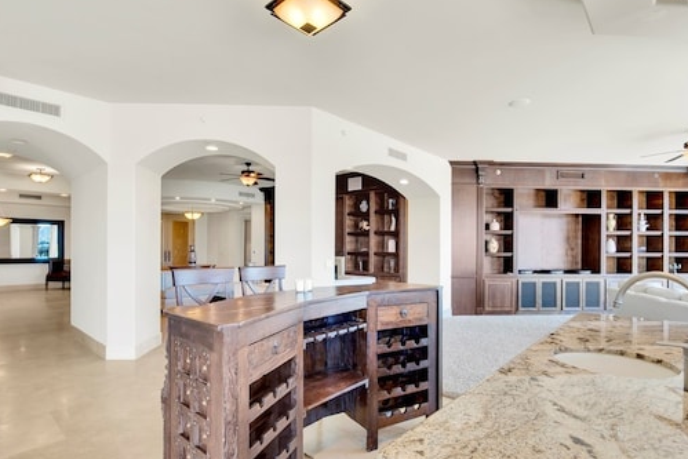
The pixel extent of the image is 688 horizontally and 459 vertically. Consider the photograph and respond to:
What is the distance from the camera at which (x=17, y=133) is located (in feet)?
13.2

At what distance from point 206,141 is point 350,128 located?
170 cm

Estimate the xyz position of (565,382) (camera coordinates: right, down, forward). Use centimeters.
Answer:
(65, 45, 116)

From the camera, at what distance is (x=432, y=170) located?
22.2ft

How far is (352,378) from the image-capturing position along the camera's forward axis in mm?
2489

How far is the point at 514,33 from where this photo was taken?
9.67 feet

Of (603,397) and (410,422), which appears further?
(410,422)

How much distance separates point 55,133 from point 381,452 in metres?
4.64

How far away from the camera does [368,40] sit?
9.94ft

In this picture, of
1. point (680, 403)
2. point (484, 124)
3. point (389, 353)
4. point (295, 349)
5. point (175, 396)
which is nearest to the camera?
point (680, 403)

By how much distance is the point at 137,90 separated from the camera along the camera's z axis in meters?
3.97

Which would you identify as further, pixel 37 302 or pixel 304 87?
pixel 37 302

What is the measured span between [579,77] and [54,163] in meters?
5.97

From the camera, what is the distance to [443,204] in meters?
7.10

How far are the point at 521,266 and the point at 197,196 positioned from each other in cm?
717

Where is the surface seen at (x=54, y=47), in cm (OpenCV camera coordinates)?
(-224, -140, 314)

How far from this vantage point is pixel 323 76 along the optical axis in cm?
364

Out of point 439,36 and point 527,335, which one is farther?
point 527,335

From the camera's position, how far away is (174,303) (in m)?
2.27

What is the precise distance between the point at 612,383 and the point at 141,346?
4641mm

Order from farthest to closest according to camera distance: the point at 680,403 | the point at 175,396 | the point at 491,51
the point at 491,51, the point at 175,396, the point at 680,403

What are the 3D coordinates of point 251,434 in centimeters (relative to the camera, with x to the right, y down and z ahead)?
(-41, 91, 172)

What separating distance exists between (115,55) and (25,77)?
113 centimetres
